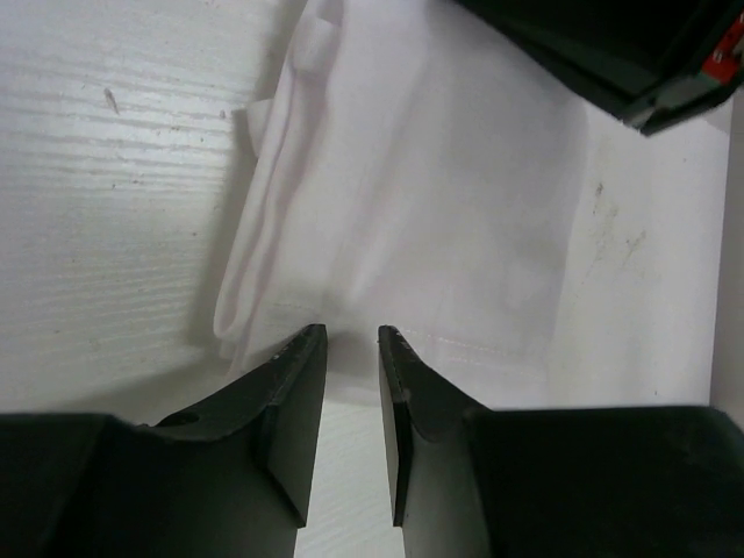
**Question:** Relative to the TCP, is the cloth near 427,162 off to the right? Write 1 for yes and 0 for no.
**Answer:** 1

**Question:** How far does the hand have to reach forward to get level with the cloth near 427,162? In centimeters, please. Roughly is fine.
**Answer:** 8 cm

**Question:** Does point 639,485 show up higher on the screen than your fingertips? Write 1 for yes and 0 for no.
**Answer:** 0

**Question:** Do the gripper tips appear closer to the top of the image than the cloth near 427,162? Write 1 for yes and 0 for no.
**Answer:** 0

